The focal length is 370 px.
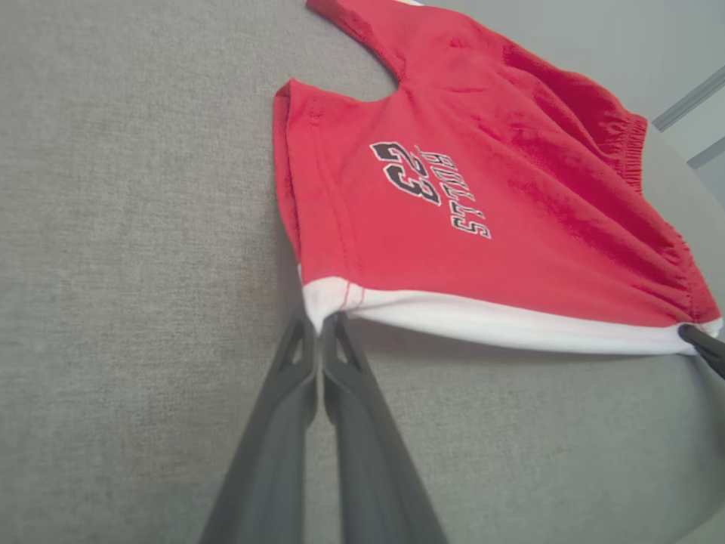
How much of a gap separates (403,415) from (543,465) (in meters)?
0.080

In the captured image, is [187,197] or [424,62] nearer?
[187,197]

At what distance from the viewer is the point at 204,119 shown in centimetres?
17.0

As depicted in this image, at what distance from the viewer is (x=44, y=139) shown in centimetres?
13.1

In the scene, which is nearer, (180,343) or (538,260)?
(180,343)

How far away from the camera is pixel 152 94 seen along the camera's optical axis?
164mm

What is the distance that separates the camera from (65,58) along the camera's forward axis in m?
0.152

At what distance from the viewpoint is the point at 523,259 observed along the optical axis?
8.40 inches

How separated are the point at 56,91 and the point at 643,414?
0.357 metres

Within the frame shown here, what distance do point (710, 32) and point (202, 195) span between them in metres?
1.126

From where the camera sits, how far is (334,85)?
0.753 ft

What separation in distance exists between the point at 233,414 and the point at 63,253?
82mm

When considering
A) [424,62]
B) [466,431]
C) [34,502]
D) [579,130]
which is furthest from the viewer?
[579,130]

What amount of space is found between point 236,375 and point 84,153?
107 millimetres

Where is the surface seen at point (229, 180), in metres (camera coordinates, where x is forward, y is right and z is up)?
(0.162, -0.059, 0.041)

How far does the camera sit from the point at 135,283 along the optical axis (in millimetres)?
126

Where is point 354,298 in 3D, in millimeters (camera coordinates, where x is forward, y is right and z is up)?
(121, -3, -8)

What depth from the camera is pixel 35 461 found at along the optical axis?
0.309 ft

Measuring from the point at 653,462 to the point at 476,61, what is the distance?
0.961ft

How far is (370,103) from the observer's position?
22.8 centimetres

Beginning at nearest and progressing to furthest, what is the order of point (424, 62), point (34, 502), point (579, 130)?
point (34, 502) → point (424, 62) → point (579, 130)

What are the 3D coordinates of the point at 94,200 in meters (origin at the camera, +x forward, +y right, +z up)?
(0.130, -0.101, 0.027)

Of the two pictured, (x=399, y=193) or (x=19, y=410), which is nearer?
(x=19, y=410)
